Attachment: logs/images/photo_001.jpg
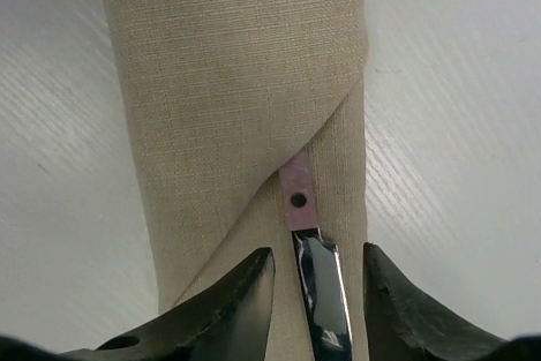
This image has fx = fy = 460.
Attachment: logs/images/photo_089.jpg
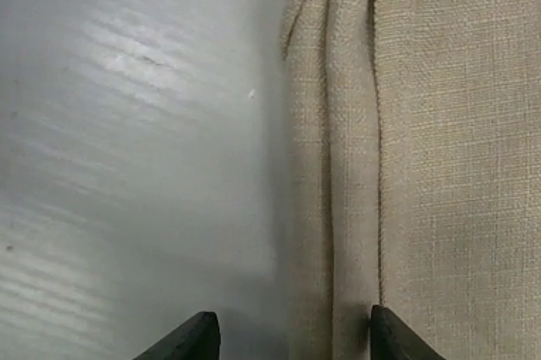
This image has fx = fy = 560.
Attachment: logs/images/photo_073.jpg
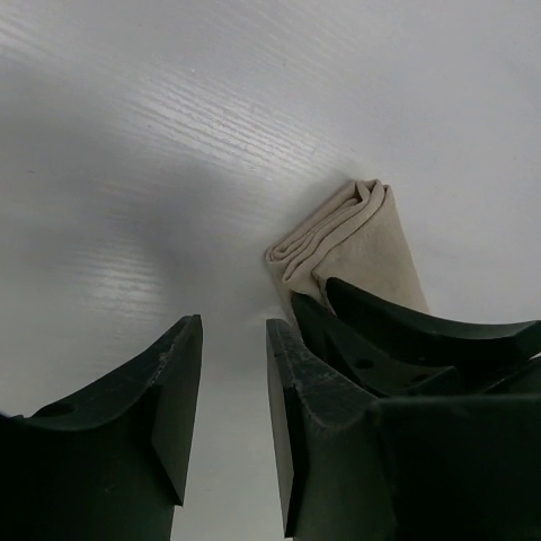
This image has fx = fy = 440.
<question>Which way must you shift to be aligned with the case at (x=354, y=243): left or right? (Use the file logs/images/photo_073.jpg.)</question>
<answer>right</answer>
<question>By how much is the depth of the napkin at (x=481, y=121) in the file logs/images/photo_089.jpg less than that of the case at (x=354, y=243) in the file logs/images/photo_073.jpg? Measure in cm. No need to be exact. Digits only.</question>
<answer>9</answer>
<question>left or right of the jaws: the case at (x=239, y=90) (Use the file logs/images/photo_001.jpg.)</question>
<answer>left</answer>
